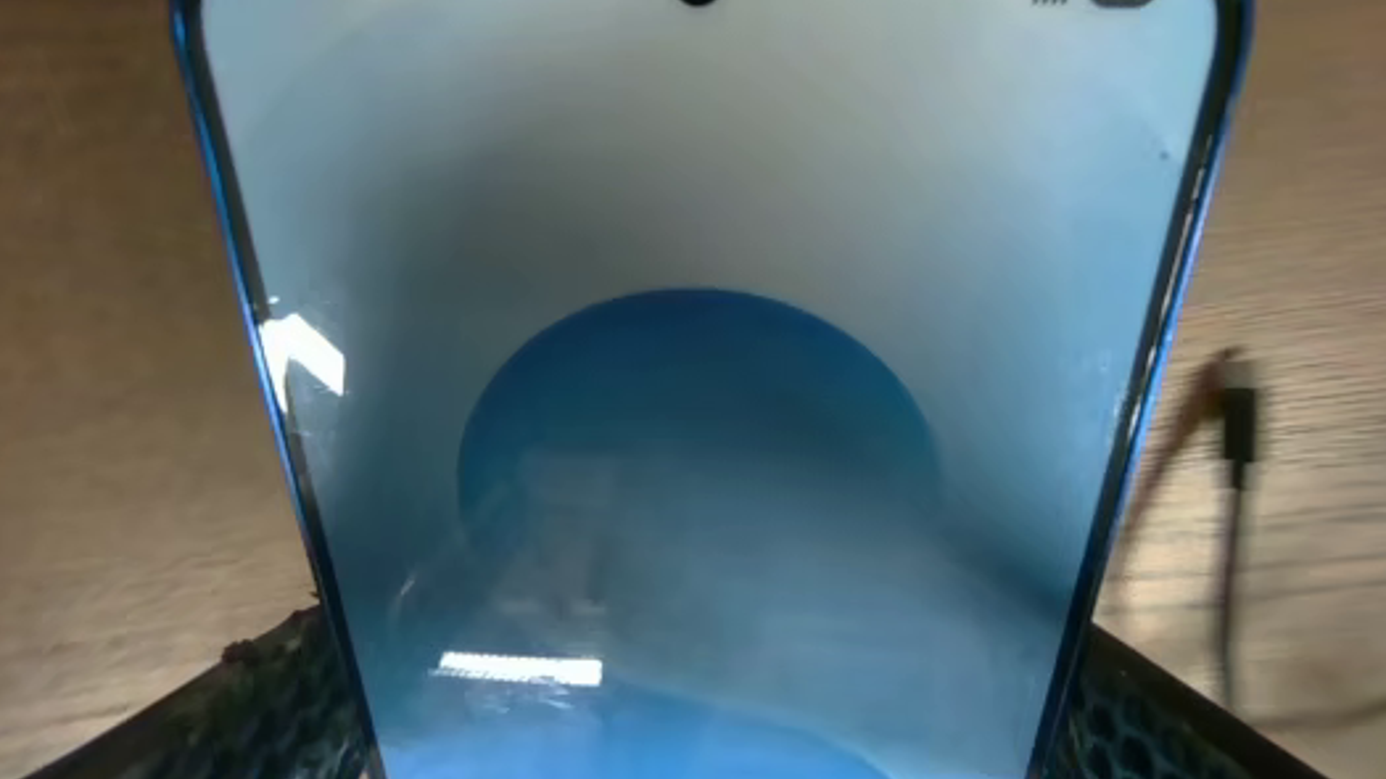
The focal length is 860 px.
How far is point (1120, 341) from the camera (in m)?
0.070
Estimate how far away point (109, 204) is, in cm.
18.2
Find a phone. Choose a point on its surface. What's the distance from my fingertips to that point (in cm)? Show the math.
Where the fingertips would meet: at (711, 661), depth ≈ 9.5 cm
Phone: at (714, 175), depth ≈ 6.6 cm
Ahead = object depth − fingertip depth = 6.6 − 9.5 = -2.9 cm
Right of the fingertips ≈ 0.1 cm
Down from the fingertips ≈ -4.8 cm
Straight-line distance = √(ahead² + right² + down²) = √((-2.9)² + 0.1² + (-4.8)²) = 5.6 cm
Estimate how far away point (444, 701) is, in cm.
9.0
